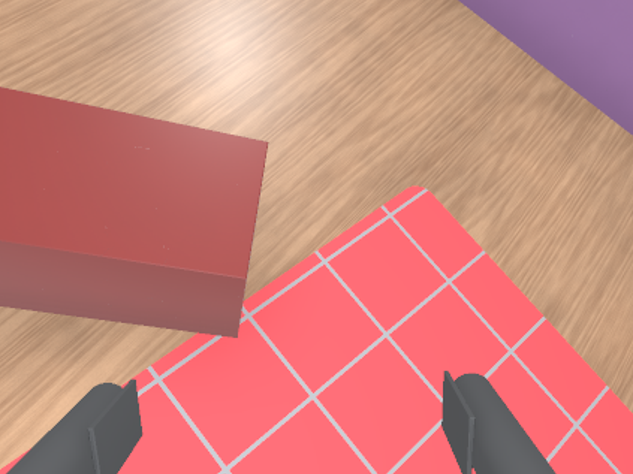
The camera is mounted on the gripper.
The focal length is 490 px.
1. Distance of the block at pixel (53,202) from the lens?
~161mm
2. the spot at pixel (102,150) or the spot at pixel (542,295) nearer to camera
The spot at pixel (102,150)
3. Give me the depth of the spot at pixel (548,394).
~244mm
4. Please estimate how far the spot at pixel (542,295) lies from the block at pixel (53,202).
~242mm
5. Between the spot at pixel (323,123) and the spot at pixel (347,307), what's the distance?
~114mm
